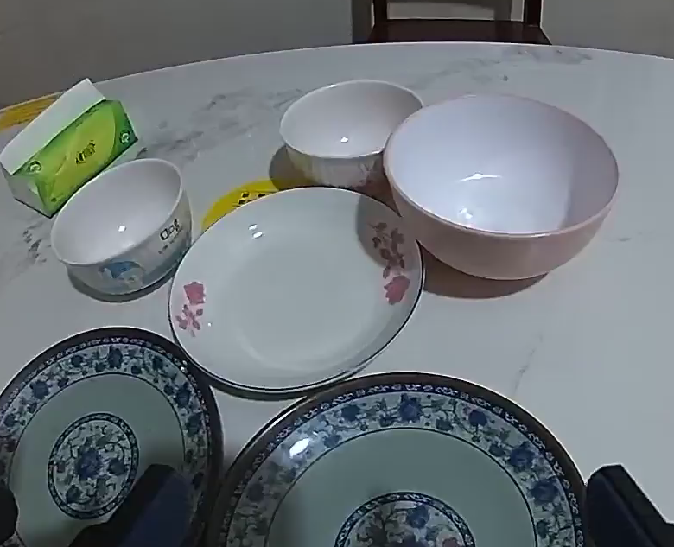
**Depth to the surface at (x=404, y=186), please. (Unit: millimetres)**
353 mm

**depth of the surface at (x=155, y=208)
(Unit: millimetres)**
435 mm

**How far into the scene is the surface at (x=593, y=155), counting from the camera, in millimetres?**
317 mm

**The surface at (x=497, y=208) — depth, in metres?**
0.388 m

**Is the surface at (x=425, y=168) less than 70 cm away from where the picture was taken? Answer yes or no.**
Yes

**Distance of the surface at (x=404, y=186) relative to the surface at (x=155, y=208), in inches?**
8.6 in

